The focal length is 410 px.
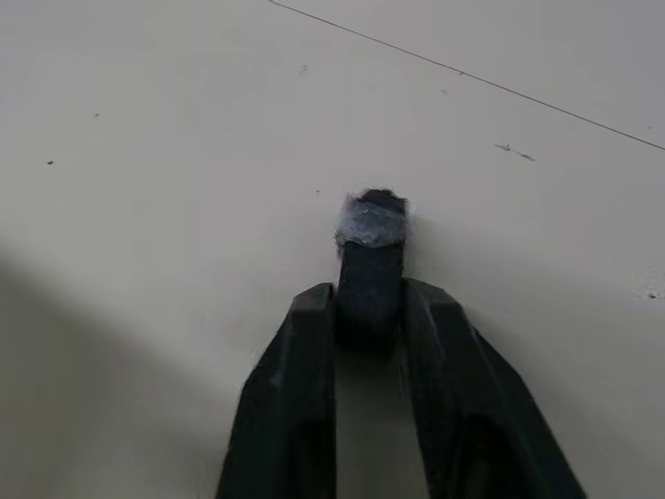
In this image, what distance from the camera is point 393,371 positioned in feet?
0.303

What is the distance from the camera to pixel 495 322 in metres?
0.105

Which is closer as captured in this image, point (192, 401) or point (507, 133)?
point (192, 401)

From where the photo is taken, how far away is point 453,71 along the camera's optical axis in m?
0.158

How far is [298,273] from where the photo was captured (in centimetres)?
11.3

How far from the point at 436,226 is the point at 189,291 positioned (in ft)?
0.239

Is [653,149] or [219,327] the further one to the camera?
[653,149]

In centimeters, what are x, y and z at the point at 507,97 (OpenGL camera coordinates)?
(6.8, 5.9, -15.2)

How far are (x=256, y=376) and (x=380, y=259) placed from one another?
4.0cm

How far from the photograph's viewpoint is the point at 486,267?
0.372 feet

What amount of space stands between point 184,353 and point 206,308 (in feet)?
0.043

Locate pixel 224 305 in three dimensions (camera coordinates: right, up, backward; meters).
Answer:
(-0.028, -0.014, -0.111)

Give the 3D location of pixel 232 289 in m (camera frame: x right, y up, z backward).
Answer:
(-0.026, -0.010, -0.113)

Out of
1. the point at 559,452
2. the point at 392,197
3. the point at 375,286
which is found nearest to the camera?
the point at 559,452

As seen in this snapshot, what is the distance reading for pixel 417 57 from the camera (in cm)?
16.1

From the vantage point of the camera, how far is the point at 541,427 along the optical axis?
6.3cm

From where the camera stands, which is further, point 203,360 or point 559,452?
point 203,360

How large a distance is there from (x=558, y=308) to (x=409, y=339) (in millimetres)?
49

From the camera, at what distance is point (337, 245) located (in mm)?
109

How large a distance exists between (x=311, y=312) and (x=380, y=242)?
2.7 centimetres

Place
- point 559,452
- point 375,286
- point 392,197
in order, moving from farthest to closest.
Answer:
point 392,197 > point 375,286 > point 559,452

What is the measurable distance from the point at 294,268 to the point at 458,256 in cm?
4.6

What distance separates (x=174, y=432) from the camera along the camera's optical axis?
0.096m
